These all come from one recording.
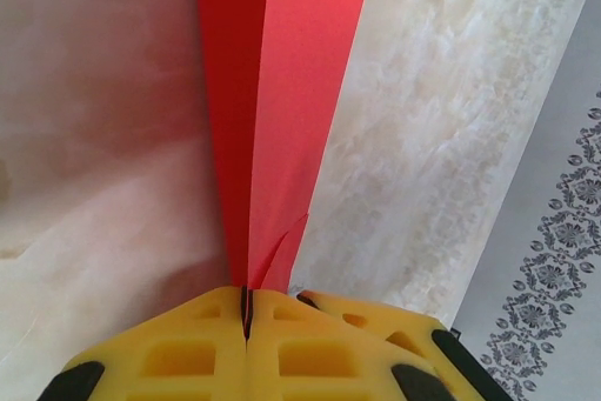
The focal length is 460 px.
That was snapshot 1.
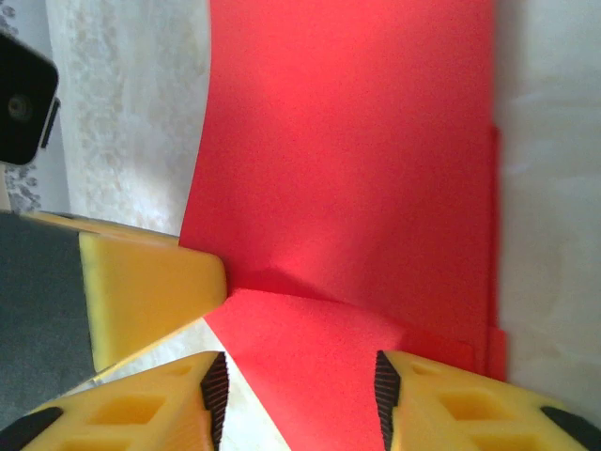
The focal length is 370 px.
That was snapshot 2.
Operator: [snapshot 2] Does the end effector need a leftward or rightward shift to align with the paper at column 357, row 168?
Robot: Should be right.
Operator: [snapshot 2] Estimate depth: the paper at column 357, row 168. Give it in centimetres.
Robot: Roughly 10.0 cm from the viewpoint.
